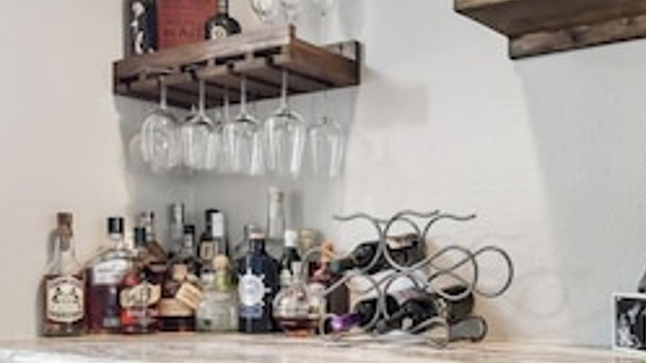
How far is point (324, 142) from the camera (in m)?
1.985
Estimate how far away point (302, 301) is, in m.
1.891
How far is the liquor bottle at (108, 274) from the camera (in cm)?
195.5
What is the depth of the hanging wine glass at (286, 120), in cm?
190.8
